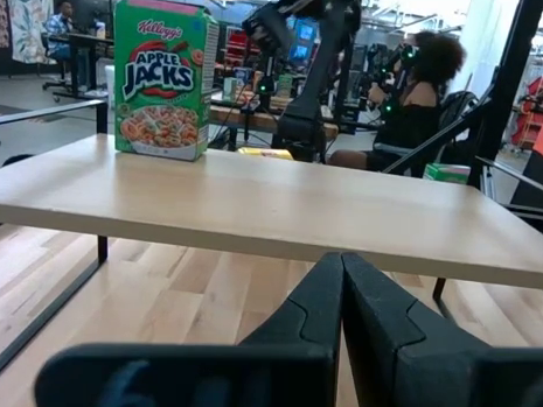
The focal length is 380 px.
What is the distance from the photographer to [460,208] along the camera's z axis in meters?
0.312

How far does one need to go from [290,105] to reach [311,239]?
0.540 meters

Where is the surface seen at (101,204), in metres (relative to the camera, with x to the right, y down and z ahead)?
(-0.103, 0.001, 0.242)

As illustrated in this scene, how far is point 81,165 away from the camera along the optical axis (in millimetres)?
304

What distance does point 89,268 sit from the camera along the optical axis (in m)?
0.437

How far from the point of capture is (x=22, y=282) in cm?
40.4

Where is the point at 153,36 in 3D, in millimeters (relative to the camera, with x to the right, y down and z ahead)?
(-81, -116, 270)

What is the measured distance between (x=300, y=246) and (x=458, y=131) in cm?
62.0

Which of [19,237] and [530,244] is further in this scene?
[19,237]

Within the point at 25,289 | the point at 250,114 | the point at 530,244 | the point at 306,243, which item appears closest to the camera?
the point at 306,243

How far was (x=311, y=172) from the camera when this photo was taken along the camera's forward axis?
364 mm

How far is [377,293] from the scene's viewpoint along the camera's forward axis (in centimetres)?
7.6

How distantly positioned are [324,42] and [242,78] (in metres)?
1.670

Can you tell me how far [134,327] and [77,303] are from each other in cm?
6.8

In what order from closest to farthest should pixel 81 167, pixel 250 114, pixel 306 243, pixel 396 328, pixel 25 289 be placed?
pixel 396 328, pixel 306 243, pixel 81 167, pixel 25 289, pixel 250 114

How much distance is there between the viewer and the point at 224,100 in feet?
6.775

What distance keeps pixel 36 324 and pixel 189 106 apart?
0.775 ft

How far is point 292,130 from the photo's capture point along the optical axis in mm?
721

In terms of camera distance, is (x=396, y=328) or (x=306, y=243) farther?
(x=306, y=243)

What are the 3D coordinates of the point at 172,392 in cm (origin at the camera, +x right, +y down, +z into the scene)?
(-0.9, 1.8, 3.7)

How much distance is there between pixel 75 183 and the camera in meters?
0.268

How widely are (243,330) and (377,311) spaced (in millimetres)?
318

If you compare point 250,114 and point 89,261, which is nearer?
point 89,261
